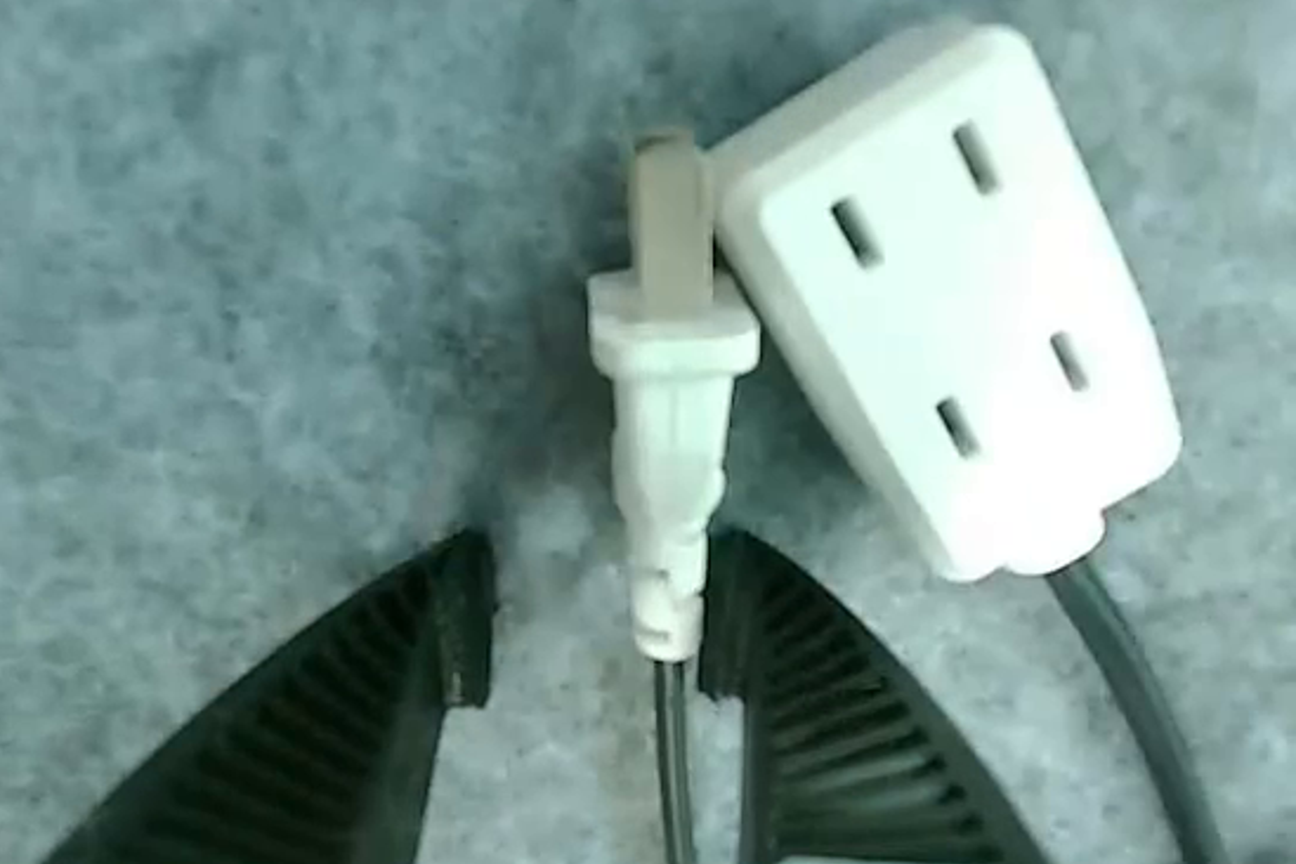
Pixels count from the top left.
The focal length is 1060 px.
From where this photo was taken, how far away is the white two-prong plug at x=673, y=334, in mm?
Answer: 92 mm.
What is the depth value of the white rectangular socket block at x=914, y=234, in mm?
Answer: 89 mm.
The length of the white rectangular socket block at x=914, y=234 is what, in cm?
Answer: 4.9 cm.
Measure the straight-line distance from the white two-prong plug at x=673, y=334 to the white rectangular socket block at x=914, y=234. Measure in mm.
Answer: 22 mm.
